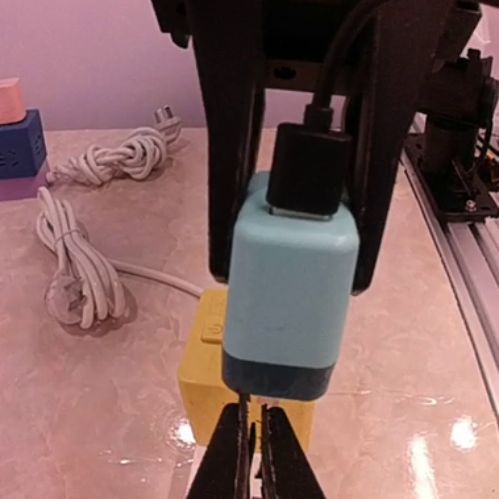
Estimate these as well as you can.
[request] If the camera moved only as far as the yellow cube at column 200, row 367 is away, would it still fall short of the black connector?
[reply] no
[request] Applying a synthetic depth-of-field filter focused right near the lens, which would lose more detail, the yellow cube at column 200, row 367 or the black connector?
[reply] the yellow cube
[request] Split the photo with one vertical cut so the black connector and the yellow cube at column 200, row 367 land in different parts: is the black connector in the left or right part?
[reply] right
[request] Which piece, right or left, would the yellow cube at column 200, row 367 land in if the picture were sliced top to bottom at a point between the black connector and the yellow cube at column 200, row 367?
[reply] left
